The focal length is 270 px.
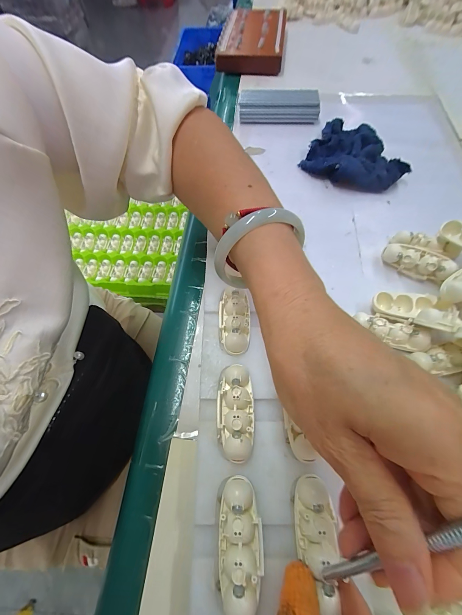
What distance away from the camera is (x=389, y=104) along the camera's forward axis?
437 mm

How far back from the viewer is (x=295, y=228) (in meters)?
0.158

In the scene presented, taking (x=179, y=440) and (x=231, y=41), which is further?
(x=231, y=41)

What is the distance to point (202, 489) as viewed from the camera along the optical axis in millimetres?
174

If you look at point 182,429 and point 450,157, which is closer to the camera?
point 182,429

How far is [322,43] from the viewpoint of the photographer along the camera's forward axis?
0.669 metres

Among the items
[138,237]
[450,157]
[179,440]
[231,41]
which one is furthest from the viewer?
[138,237]

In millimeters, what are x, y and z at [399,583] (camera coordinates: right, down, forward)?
(59, 96, 94)

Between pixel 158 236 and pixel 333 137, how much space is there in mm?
414

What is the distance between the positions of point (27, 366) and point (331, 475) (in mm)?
226

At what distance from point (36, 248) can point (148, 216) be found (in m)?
0.511

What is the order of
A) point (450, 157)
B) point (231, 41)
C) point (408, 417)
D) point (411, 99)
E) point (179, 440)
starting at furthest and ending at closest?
point (231, 41) → point (411, 99) → point (450, 157) → point (179, 440) → point (408, 417)

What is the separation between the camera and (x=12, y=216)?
180 mm

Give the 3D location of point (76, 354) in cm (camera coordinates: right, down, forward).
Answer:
(-15.7, 4.8, 27.6)

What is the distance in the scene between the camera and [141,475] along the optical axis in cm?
19.7

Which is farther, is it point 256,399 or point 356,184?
point 356,184

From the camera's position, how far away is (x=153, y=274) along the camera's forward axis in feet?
1.906

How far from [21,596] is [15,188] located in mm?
1178

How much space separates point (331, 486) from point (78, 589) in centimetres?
104.9

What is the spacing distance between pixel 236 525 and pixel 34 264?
0.722ft

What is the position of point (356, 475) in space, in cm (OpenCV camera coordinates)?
(4.8, 6.5, 10.5)

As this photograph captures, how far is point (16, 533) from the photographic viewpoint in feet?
0.908

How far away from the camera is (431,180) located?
345 mm
